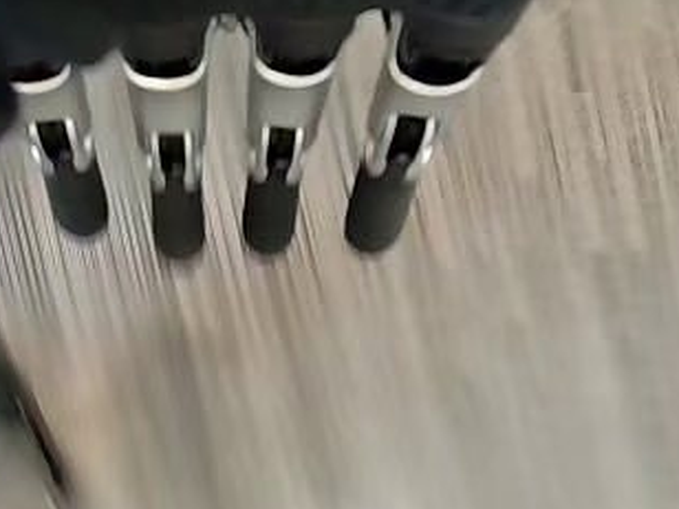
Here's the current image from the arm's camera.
What's the depth of point (576, 474) in this frame in centimetres? Round it. Return JSON.
Answer: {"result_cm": 69}
What's the range from the camera to point (265, 208) in centimetres? Round it. Return JSON.
Answer: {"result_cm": 19}
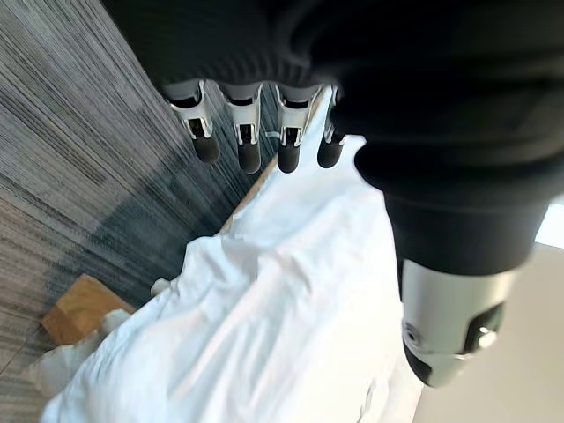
What's the depth of point (332, 245) in this frame in centimetres? Round it. Return JSON.
Answer: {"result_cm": 48}
What's the range from the camera to point (159, 233) in centimetres? Round it. Return JSON.
Answer: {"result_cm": 78}
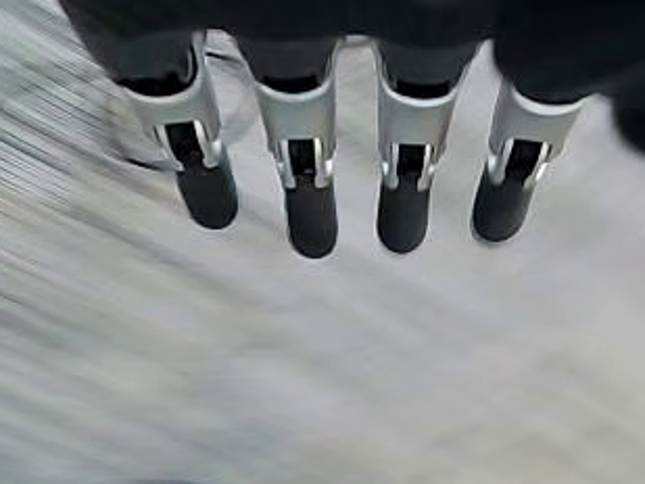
What's the depth of point (552, 94) in this frame in centimetres? Round it. Return JSON.
Answer: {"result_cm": 9}
What's the range from the camera to point (547, 78) in centimetres? Round it. Return JSON.
Answer: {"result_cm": 8}
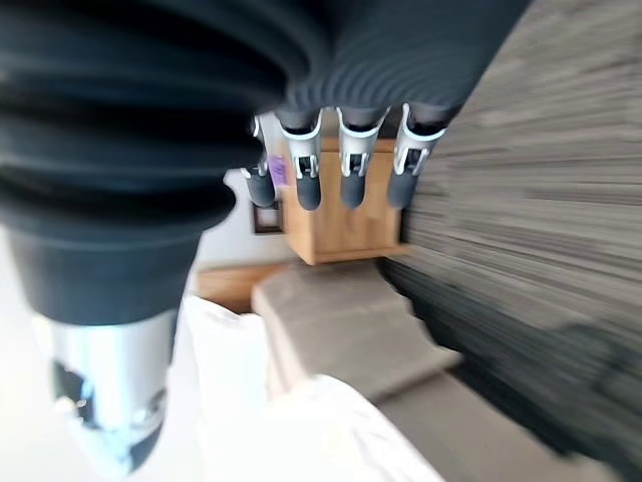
What's the depth of point (111, 161) in this frame in centimetres? Round it. Return JSON.
Answer: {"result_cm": 6}
What's the range from the camera to point (631, 46) in centimetres? Round it. Return JSON.
Answer: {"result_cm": 51}
